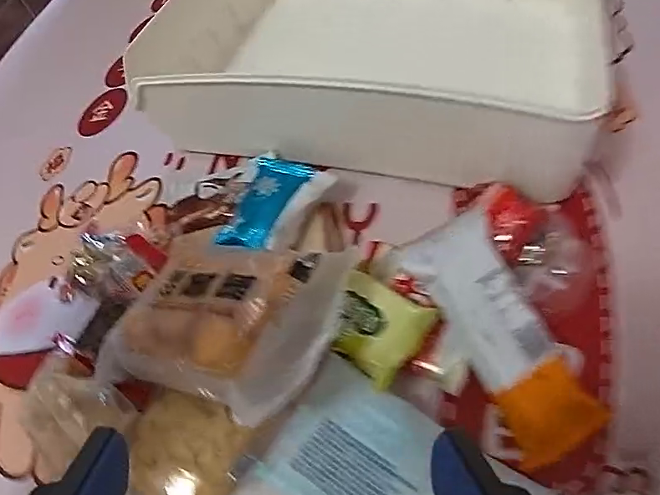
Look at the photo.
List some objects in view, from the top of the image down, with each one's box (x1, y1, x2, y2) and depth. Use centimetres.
- blue white plastic package: [214, 156, 336, 250]; 28.4 cm
- clear snack package: [512, 211, 596, 315]; 24.0 cm
- clear snack package: [68, 227, 166, 303]; 30.6 cm
- clear snack package: [97, 244, 356, 427]; 21.5 cm
- green snack packet: [333, 271, 439, 390]; 24.0 cm
- clear snack package: [406, 321, 469, 395]; 23.9 cm
- clear snack package: [20, 352, 140, 480]; 26.8 cm

